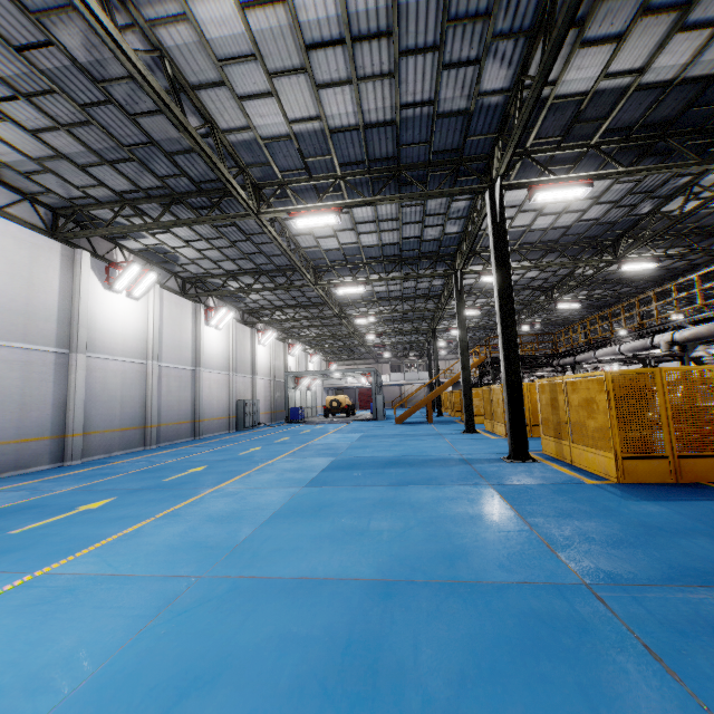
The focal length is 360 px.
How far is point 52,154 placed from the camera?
33.4ft

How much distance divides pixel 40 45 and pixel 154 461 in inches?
451

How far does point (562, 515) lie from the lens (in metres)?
5.39

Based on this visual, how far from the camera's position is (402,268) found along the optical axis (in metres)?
20.2

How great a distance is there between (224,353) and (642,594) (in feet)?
80.1

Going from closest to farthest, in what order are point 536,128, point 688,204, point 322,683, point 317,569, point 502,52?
1. point 322,683
2. point 317,569
3. point 502,52
4. point 536,128
5. point 688,204

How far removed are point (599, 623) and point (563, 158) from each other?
505 inches

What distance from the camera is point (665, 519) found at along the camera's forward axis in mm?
5078

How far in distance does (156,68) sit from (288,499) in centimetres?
955

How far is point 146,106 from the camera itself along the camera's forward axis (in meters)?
8.70

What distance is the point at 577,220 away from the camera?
15.4 metres

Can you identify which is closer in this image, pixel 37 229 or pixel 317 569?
pixel 317 569

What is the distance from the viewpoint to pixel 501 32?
730cm

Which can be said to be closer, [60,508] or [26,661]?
[26,661]

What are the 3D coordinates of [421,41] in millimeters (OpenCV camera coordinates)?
(1332, -6542, 7410)

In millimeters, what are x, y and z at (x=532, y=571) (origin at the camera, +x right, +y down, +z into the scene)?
(1853, 2265, 3766)

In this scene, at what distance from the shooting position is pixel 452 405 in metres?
31.6

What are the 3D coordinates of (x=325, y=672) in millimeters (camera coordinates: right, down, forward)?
(-223, 2207, 2500)

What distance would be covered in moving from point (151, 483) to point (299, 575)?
688 centimetres

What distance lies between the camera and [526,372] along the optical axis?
27.2 m

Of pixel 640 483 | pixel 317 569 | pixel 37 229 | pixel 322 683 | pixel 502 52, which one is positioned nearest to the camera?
pixel 322 683

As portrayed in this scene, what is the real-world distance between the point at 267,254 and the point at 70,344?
8.89 meters

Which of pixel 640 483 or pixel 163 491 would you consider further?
pixel 163 491
